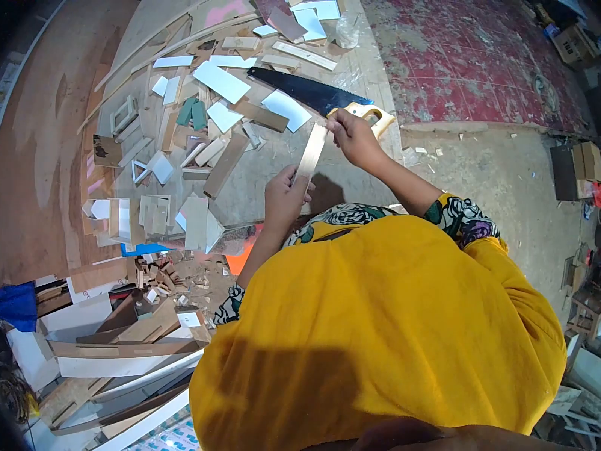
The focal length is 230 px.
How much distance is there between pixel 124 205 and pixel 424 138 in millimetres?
1496

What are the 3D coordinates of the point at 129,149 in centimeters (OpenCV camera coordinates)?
(-61.6, -27.6, 62.6)

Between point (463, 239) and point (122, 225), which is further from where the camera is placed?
point (122, 225)

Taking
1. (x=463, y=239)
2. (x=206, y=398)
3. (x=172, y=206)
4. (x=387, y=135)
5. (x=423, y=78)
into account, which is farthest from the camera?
(x=423, y=78)

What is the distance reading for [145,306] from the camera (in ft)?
4.080

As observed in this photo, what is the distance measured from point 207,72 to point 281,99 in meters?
0.259

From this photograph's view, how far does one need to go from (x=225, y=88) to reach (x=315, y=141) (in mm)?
361

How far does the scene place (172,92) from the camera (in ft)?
1.849

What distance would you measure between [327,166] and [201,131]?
0.370 metres

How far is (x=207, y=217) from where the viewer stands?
58.0 cm

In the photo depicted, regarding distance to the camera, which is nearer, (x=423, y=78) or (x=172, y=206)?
(x=172, y=206)

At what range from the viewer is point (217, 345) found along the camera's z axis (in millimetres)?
234

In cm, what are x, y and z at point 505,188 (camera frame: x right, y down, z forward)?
(141.5, -27.8, 111.8)

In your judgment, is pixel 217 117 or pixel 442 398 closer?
pixel 442 398

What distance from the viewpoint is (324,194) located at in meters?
0.562

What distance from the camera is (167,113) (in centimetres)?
58.7

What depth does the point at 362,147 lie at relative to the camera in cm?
33.4

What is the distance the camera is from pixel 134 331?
1052mm

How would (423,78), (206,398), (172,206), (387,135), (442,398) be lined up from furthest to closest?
(423,78) > (172,206) > (387,135) > (206,398) > (442,398)

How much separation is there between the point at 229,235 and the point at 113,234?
443 mm

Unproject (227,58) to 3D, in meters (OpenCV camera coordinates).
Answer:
(-0.234, -0.511, 0.549)

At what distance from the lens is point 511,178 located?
1.086 meters

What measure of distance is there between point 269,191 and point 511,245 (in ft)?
5.712
